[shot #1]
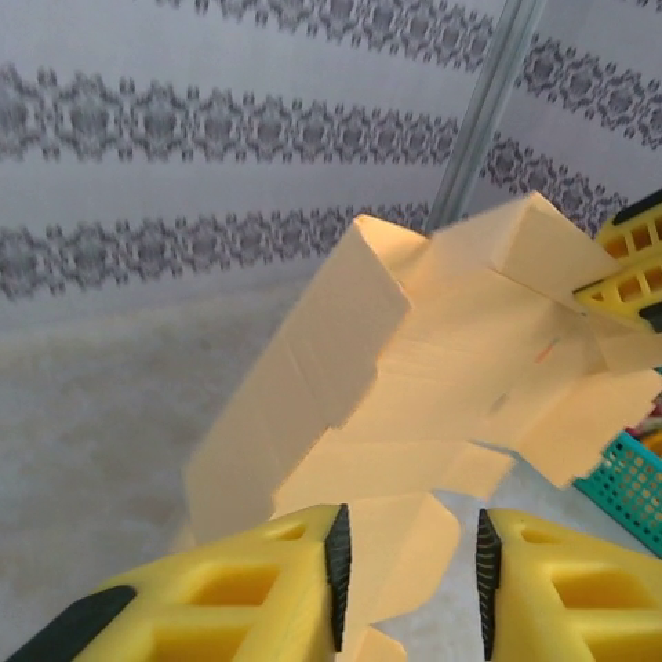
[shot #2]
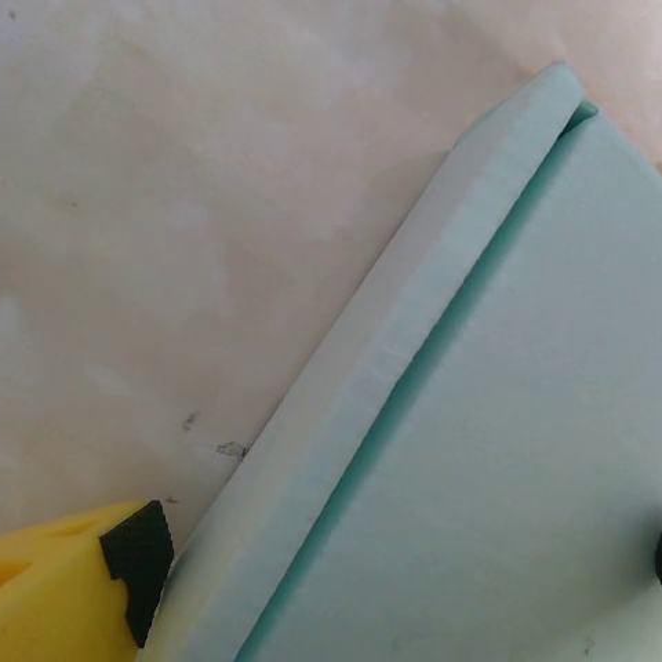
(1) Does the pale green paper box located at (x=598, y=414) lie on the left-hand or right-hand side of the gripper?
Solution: Right
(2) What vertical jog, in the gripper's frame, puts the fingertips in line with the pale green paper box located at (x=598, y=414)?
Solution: Up: 2.4 cm
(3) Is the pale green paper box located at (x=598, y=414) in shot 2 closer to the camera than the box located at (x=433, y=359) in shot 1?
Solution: Yes
